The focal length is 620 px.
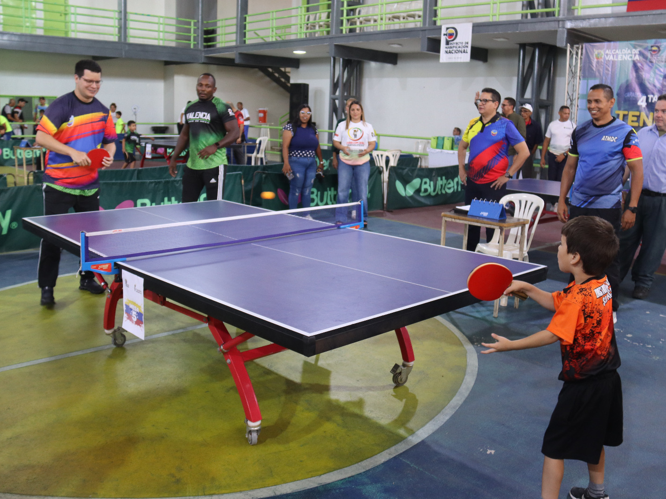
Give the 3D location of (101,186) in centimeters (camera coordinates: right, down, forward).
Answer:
(-273, -75, 727)

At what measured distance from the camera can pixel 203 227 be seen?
13.5ft

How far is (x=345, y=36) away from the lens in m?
16.0

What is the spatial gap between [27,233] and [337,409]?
4933mm

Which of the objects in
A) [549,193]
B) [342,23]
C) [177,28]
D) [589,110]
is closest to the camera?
[589,110]

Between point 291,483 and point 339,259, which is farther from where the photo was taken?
point 339,259

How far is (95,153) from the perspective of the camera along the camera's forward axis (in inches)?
176

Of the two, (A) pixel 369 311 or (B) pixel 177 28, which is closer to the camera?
(A) pixel 369 311

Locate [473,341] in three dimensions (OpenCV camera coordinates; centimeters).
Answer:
(103, 68, 459)

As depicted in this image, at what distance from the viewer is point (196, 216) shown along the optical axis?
4.49m

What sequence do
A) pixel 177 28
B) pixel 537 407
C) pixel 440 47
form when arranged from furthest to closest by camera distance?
pixel 177 28, pixel 440 47, pixel 537 407

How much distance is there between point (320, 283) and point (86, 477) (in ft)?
4.30

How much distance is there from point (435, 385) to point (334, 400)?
66 cm

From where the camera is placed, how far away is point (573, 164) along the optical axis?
491cm

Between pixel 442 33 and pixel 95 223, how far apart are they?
11.2m

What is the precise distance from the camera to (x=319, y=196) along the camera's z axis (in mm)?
9756

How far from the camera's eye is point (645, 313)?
537 cm

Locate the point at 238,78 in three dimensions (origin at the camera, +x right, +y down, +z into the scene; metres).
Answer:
(-3.56, -6.44, 23.26)

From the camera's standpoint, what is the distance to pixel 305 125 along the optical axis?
27.3 ft

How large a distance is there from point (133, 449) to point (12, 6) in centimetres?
1744

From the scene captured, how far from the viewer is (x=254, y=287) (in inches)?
108

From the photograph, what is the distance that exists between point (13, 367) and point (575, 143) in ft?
14.0

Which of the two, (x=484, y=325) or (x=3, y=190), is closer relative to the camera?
(x=484, y=325)
